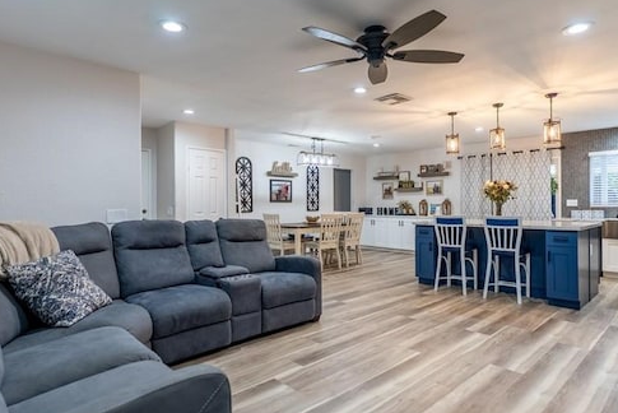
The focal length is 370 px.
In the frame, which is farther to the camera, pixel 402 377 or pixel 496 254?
pixel 496 254

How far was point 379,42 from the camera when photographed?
2679 millimetres

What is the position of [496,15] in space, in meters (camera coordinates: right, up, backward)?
(1.28, 1.29, -2.50)

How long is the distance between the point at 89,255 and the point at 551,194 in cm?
715

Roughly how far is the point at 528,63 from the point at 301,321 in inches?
125

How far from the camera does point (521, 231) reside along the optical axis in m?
4.26

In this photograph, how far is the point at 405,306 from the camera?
13.7 feet

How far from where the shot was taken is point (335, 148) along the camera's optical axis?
8688 millimetres

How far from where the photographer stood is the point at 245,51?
3175mm

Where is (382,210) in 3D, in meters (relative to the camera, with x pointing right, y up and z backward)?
(1.92, -0.12, -9.62)

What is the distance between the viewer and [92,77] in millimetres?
3551

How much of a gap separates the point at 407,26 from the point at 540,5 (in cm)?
91

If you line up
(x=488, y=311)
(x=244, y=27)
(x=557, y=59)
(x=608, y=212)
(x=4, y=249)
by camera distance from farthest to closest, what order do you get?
1. (x=608, y=212)
2. (x=488, y=311)
3. (x=557, y=59)
4. (x=244, y=27)
5. (x=4, y=249)

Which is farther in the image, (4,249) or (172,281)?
(172,281)

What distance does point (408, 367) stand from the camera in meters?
2.62

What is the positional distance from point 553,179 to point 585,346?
458 centimetres

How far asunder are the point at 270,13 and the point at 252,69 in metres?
1.11

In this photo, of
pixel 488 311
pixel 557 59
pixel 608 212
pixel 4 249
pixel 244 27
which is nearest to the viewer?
pixel 4 249

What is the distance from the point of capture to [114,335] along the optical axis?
202 cm

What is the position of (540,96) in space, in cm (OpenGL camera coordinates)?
(275, 130, -434)

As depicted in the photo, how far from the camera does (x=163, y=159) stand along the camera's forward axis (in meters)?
6.33

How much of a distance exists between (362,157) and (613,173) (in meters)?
5.43

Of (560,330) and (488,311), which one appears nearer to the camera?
(560,330)
